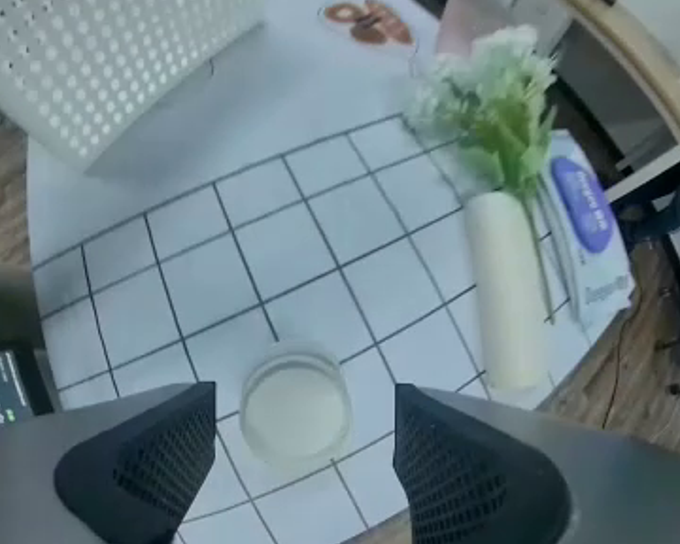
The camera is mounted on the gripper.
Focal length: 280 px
The spot near (314, 191) closer than 120 millimetres to the lens? Answer yes or no.
no
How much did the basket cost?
Can't tell from the photo
please estimate depth for the surface at (391, 314)
I need it in millimeters.
293 millimetres
Between the surface at (106, 6) and the surface at (203, 163), how much farther out is the latter (millimeters)?
145 millimetres
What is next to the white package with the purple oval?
A pale vase with flowers
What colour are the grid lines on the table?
Dark grey or black
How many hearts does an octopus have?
An octopus has three hearts.
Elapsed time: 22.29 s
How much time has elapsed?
The elapsed time is 22.29 seconds.
Estimate, in the real 3D scene, the distance from the surface at (106, 6) to the spot near (314, 191). I need it in millimeters.
266 millimetres
